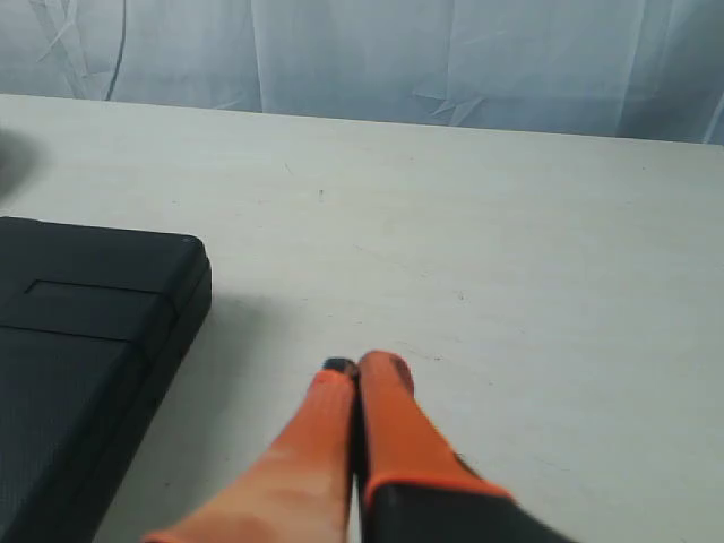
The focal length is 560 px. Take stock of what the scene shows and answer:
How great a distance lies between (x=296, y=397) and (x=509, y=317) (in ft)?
0.522

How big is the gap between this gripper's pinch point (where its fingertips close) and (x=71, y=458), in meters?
0.167

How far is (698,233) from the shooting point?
48.7 centimetres

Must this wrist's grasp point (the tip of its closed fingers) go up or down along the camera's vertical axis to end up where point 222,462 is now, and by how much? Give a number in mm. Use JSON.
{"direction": "down", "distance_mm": 78}

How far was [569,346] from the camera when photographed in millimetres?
368

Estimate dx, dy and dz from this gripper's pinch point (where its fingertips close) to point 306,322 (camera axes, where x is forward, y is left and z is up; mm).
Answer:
(258, 36, -18)

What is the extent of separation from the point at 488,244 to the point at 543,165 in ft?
0.555

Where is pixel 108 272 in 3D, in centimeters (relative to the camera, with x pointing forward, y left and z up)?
(31.5, 14.2, -1.3)

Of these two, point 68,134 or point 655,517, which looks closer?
point 655,517

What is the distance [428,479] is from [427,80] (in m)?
0.669

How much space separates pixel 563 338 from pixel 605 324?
37 millimetres

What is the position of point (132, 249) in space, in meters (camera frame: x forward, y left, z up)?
(0.333, 0.135, 0.000)

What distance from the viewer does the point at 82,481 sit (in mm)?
235

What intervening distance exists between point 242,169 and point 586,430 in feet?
1.275

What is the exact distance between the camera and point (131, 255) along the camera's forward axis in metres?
0.329

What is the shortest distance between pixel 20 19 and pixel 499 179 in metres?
0.641

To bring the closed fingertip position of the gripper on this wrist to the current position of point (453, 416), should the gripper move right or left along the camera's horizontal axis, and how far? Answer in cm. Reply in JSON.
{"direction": "right", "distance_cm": 5.3}

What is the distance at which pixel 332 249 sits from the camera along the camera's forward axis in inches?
17.65

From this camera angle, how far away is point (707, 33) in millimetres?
624

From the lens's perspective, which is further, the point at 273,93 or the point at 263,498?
the point at 273,93

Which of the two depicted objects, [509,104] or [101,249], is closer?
[101,249]

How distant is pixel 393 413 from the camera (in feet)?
0.300

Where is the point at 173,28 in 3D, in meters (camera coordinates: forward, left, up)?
(0.709, 0.236, 0.278)

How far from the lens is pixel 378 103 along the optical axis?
0.722 meters

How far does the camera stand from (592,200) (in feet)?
1.729

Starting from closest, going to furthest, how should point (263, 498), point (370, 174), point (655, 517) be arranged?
point (263, 498) → point (655, 517) → point (370, 174)

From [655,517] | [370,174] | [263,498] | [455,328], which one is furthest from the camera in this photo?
[370,174]
